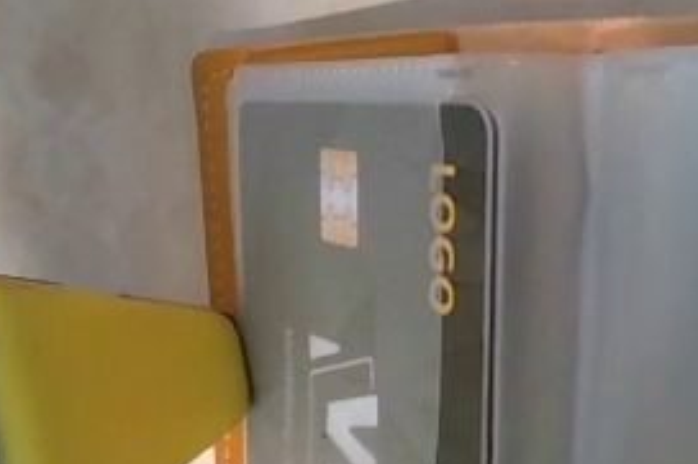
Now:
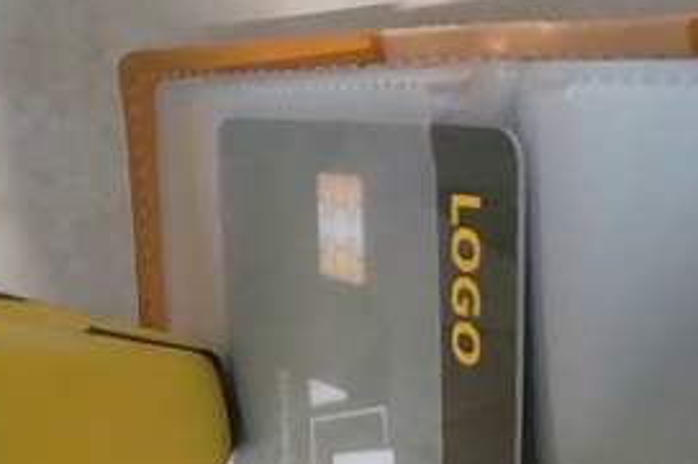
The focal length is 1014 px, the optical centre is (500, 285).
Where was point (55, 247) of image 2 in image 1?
[98, 248]
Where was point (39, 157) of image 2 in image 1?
[84, 159]
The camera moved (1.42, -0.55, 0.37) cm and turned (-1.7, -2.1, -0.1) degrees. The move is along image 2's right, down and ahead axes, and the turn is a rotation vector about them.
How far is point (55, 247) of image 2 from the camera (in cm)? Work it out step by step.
Same point in image 1: (98, 248)
Lens distortion: small
Corrected for the turn = (98, 248) rotated by (1.7, 2.1, 0.1) degrees = (140, 218)
Shift in x = 140 - 55 = 85 px
Pixels from centre = 140 - 500 = -360 px
Depth = (focal length × move right - pixels from centre × move ahead) / shift = (1014 × 1.42 - (-360) × 0.37) / 85 = (1439.88 - (-133.2)) / 85 = 1573.08 / 85 = 18.5 cm
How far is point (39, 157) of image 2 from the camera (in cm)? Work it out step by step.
Same point in image 1: (84, 159)
Lens distortion: small
Corrected for the turn = (84, 159) rotated by (1.7, 2.1, 0.1) degrees = (125, 130)
Shift in x = 125 - 39 = 86 px
Pixels from centre = 125 - 500 = -375 px
Depth = (focal length × move right - pixels from centre × move ahead) / shift = (1014 × 1.42 - (-375) × 0.37) / 86 = (1439.88 - (-138.75)) / 86 = 1578.63 / 86 = 18.4 cm
